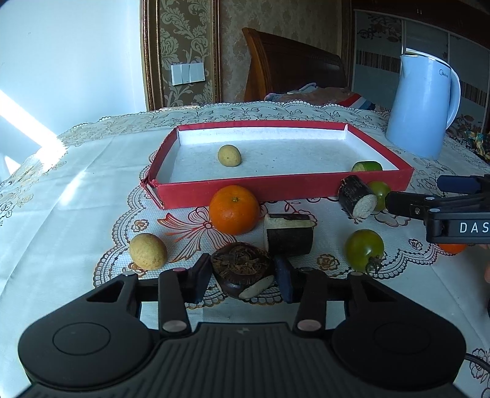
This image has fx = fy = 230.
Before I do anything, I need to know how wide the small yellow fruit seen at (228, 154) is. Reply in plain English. 3.0 centimetres or so.
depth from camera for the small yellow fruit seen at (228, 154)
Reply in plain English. 29.0 centimetres from the camera.
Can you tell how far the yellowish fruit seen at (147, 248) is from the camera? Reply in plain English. That's 15.6 centimetres.
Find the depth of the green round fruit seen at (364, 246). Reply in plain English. Maybe 15.1 centimetres.
